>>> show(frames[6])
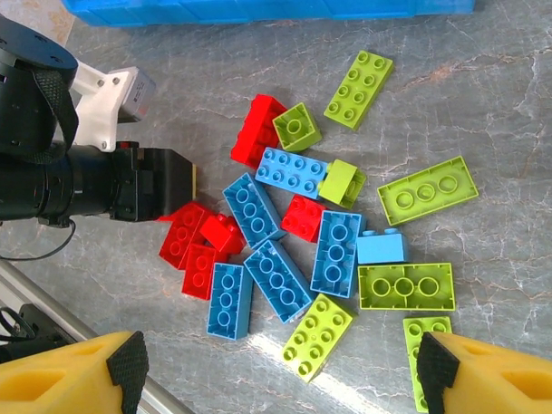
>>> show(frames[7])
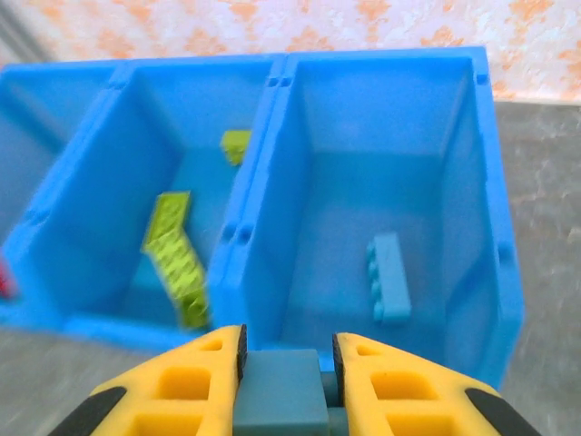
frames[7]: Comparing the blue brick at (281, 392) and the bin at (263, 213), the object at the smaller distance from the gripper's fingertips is the blue brick.
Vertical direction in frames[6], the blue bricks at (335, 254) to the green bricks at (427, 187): up.
